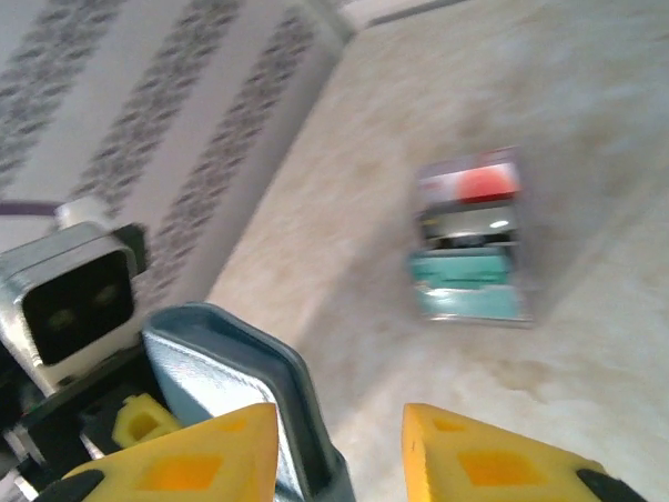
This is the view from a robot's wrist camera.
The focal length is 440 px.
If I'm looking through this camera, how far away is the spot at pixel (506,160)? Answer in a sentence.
Its depth is about 32.6 cm.
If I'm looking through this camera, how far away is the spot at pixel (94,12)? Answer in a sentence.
Its depth is about 60.5 cm.
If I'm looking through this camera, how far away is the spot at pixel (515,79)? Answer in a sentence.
Its depth is about 46.6 cm.
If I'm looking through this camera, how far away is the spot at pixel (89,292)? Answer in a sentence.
Its depth is about 16.4 cm.
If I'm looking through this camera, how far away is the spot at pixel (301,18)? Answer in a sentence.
Its depth is about 78.4 cm.
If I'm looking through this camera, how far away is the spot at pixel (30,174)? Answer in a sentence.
Its depth is about 59.6 cm.
